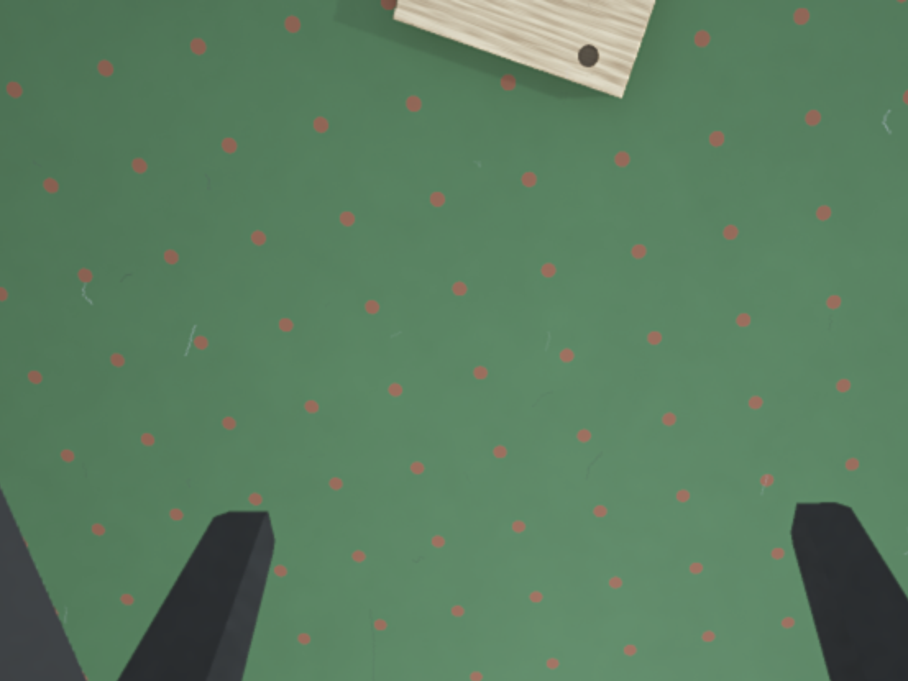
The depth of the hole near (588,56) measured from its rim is 7 millimeters.
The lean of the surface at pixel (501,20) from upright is 90 deg.
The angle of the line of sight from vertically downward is 18 deg.
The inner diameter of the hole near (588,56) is 7 millimeters.
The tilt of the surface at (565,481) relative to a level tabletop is 0 deg.
